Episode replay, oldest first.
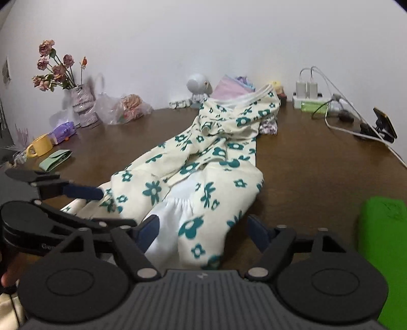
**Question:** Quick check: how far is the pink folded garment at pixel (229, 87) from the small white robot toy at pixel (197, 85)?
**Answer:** 14.0 centimetres

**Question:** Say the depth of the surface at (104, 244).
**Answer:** 7.9 centimetres

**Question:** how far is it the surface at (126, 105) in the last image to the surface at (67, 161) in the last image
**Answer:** 33.3 centimetres

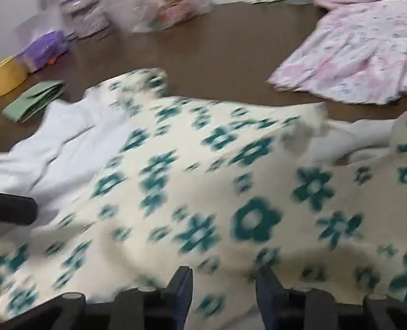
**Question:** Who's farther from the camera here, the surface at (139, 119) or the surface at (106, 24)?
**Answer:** the surface at (106, 24)

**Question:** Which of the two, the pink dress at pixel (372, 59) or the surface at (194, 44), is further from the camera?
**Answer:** the surface at (194, 44)

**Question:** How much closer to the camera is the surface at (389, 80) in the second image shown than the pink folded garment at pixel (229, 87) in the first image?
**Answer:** 28.4 centimetres

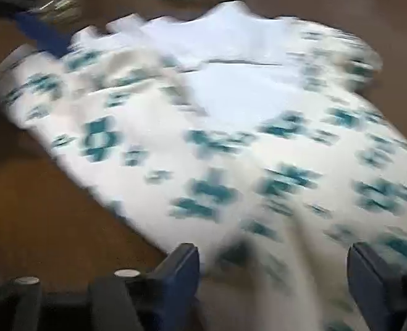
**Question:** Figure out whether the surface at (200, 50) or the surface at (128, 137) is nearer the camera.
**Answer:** the surface at (128, 137)

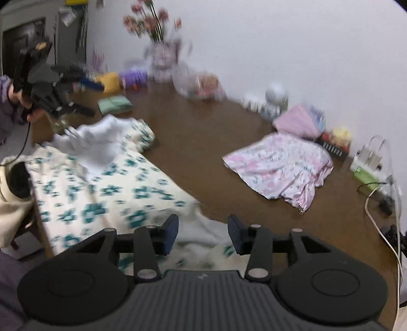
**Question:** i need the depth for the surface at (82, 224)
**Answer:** 22.4 centimetres

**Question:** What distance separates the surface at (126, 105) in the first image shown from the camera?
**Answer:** 68.3 centimetres

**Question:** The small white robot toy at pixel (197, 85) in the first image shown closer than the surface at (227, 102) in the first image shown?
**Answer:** no

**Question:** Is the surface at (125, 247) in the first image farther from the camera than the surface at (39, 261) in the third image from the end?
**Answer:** no

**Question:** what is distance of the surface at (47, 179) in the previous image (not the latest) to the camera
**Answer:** 30.0 centimetres

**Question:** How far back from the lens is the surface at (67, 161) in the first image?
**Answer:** 47.6 centimetres

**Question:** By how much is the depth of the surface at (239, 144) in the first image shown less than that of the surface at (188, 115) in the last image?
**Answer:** 23.9 centimetres

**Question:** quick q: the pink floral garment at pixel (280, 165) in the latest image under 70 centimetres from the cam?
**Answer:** yes

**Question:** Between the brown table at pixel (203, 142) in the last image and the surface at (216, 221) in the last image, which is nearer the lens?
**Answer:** the surface at (216, 221) in the last image

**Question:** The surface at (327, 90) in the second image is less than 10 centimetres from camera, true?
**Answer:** no

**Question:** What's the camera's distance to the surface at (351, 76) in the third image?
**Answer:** 37.0 centimetres

